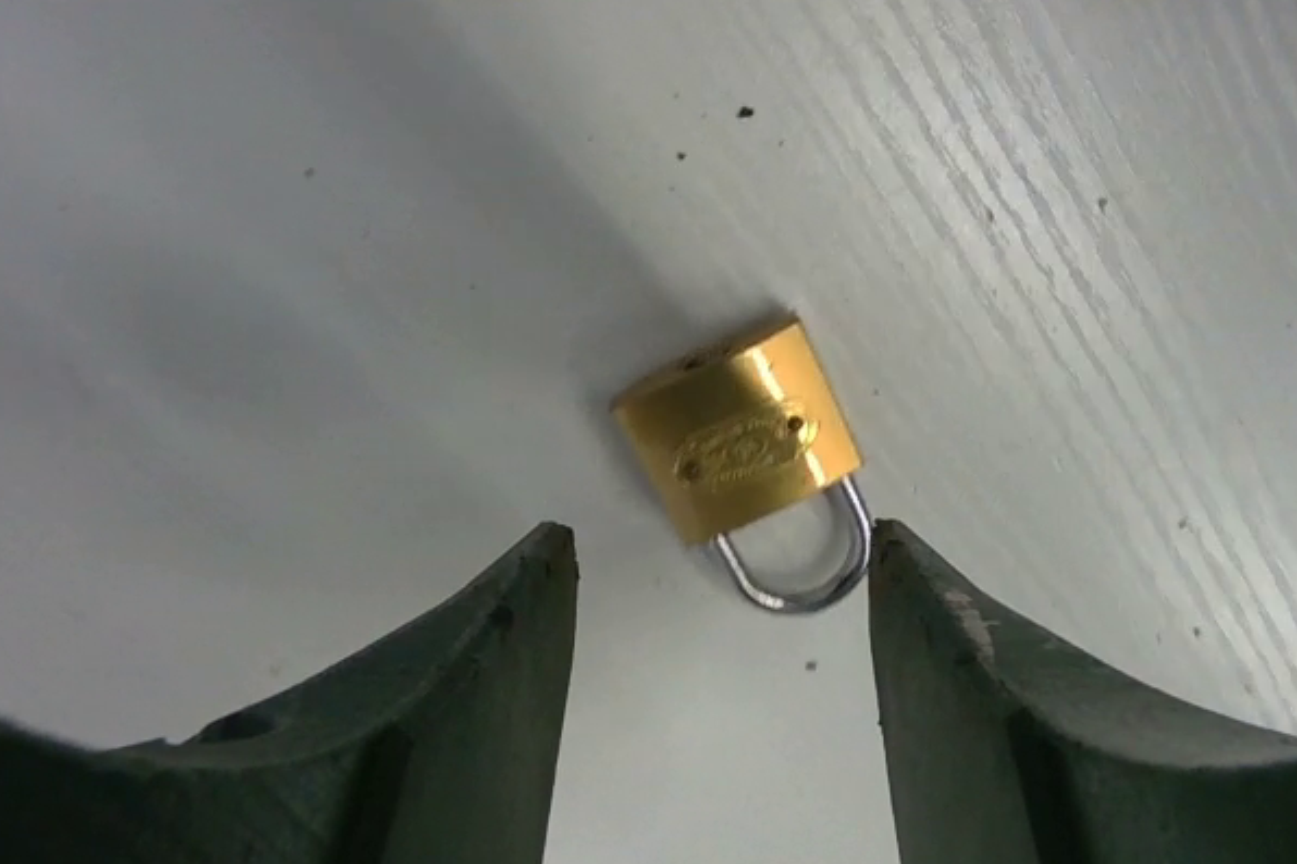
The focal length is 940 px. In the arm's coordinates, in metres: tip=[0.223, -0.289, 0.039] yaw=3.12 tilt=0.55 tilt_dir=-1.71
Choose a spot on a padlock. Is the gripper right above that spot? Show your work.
Padlock: at (734, 425)
Where the gripper would land: (713, 486)
Offset right in the image ≈ 0.004 m
Offset up in the image ≈ 0.011 m
Image right, in the arm's axes = (cos(yaw), sin(yaw)) = (cos(3.12), sin(3.12)) = (-1.000, 0.022)
Image up, in the arm's axes = (-sin(yaw), cos(yaw)) = (-0.022, -1.000)
Move = offset right × image right + offset up × image up = 0.004 × (-1.000, 0.022) + 0.011 × (-0.022, -1.000) = (-0.004, -0.011) m
Goal = tip + move = (0.223, -0.289) + (-0.004, -0.011) = (0.219, -0.300) m
Distance to move = √((-0.004)² + (-0.011)²) = 0.012 m
Lined up (within 0.02 m)? 0.012 < 0.02, so yes
